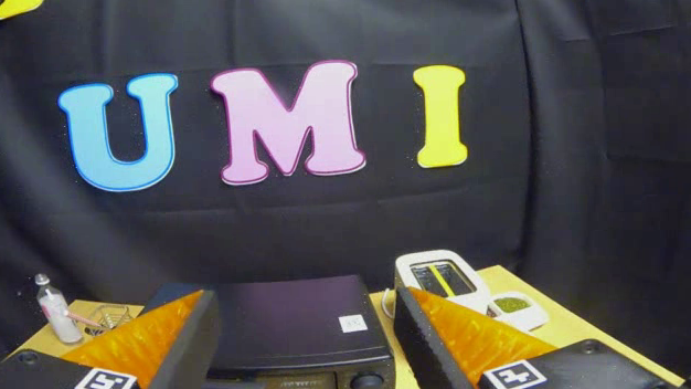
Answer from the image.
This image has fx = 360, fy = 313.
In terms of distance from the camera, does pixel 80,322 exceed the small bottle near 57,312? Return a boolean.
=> True
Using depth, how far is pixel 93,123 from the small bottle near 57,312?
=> About 55.6 cm
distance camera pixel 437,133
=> About 100.1 cm
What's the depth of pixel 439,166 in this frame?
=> About 102.4 cm
